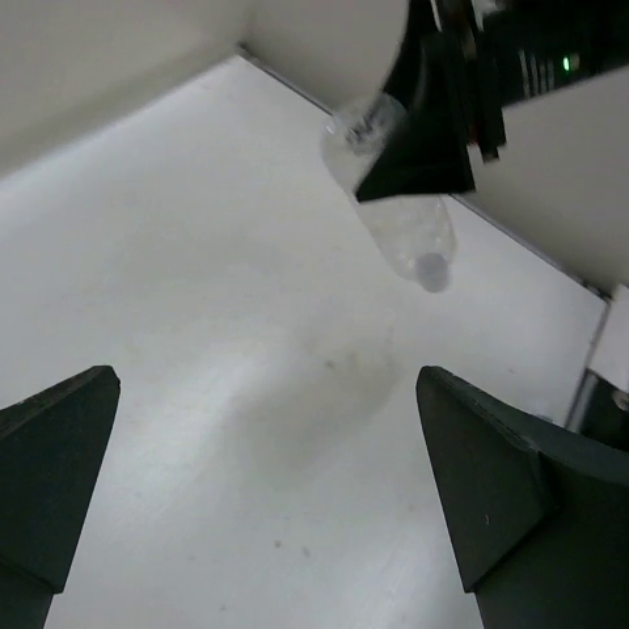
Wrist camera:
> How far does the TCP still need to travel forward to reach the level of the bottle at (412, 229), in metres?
approximately 0.232m
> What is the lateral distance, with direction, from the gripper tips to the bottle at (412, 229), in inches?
right: 4.0in
